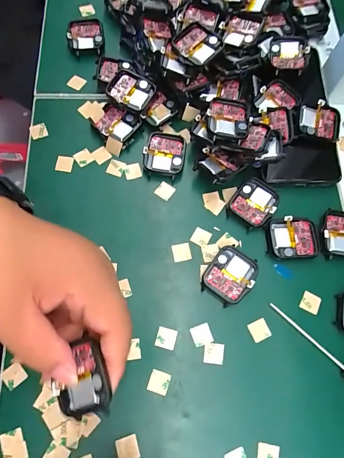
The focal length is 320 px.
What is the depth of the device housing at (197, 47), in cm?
30.1
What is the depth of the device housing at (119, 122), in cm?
31.9
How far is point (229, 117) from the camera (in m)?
0.283
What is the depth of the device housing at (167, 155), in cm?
31.2
